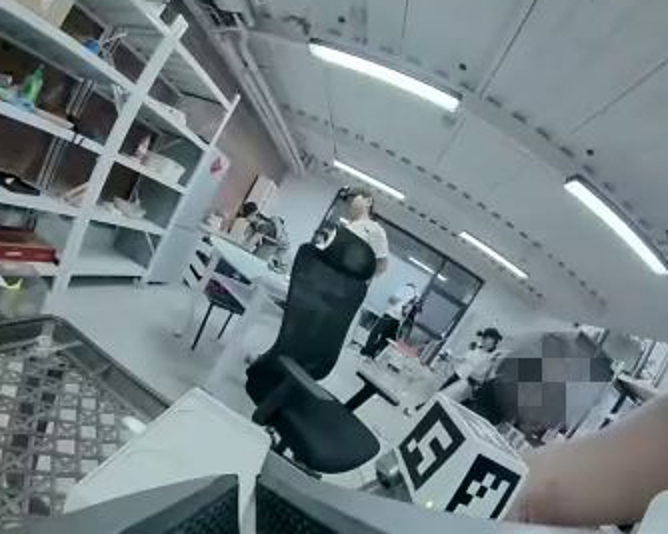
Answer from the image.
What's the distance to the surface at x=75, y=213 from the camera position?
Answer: Looks like 1.40 m.
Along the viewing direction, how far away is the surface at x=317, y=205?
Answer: Maybe 5.43 m.
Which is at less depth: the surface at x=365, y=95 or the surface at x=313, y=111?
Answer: The nearer one is the surface at x=365, y=95.
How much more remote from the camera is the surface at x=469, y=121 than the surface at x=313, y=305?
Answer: Estimated 1.60 m.
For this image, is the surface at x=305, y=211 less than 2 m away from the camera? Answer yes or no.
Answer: No
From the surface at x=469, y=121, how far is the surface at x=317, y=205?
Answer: approx 3.07 m
